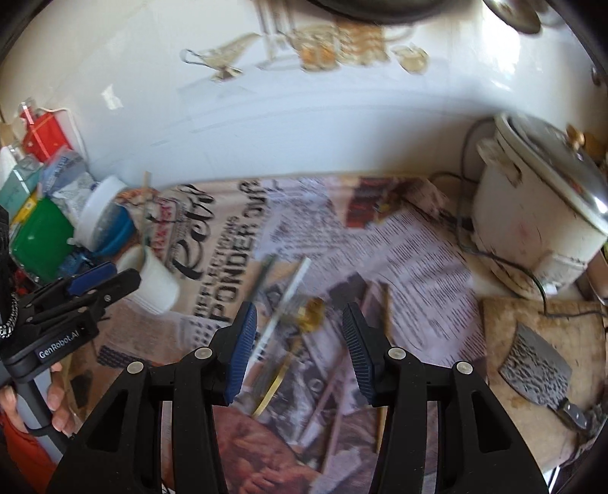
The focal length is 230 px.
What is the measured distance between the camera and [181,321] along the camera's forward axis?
0.330 m

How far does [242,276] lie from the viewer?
14.27 inches

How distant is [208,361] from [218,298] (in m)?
0.290

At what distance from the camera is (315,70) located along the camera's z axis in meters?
0.262

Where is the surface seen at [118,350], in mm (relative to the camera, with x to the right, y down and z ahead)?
(-329, 182, 310)

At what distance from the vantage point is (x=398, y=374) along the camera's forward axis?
2.63 inches

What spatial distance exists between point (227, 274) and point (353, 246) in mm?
205

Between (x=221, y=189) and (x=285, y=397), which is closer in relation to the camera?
(x=285, y=397)

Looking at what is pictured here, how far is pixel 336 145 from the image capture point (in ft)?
1.195

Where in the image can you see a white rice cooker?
[539, 205]

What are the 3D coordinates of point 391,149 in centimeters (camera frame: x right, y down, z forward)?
(15.9, -17.3, 34.8)

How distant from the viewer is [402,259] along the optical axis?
1.078 ft

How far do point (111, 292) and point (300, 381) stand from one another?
0.228 metres

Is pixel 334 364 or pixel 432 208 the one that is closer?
pixel 334 364

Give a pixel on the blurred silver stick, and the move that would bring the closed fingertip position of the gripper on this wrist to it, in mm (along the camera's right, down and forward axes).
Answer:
[292, 287], offset (-7, 15, 206)

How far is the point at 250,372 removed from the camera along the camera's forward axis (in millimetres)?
271

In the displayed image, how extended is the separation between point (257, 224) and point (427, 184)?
312mm

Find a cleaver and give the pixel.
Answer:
[539,372]

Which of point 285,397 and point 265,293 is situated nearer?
point 285,397

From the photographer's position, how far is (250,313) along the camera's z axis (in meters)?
0.112

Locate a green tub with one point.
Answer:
(40, 238)
